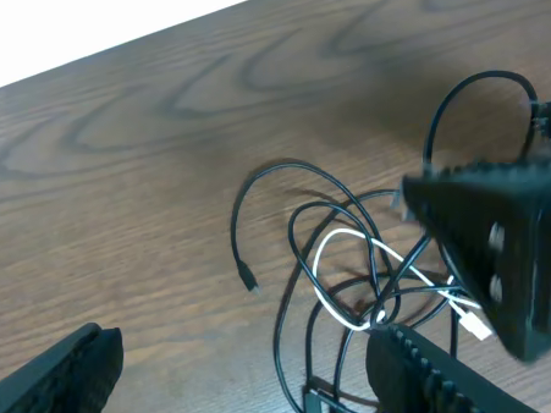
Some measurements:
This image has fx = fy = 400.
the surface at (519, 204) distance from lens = 15.7cm
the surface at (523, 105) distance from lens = 45.1cm
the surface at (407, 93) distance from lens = 45.1cm
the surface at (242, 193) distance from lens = 40.9cm
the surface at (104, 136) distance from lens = 42.2cm
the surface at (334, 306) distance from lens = 37.7cm
